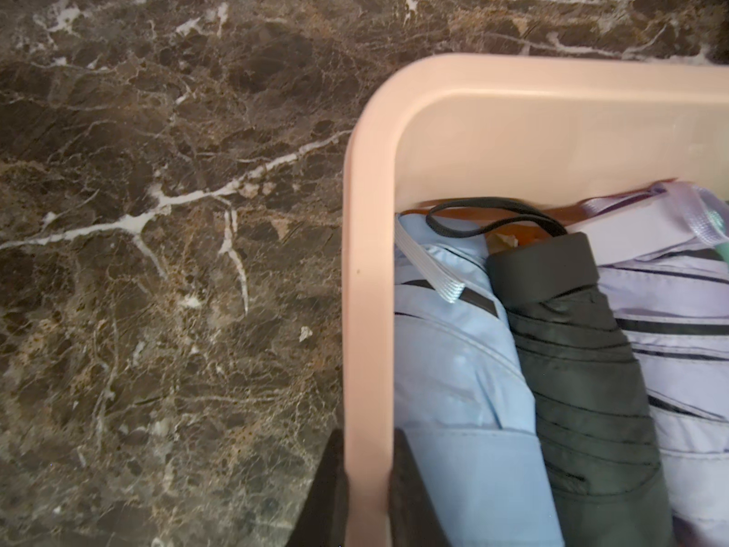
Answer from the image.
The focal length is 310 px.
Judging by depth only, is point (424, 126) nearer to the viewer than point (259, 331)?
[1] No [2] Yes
2
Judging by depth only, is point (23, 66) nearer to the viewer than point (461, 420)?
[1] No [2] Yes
1
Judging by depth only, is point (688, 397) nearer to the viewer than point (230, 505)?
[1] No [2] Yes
2
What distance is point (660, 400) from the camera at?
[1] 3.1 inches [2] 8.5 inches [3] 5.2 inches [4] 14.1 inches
3
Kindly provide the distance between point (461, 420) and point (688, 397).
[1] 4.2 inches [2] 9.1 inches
1
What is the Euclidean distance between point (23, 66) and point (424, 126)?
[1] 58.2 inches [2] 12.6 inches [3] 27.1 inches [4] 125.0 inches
2
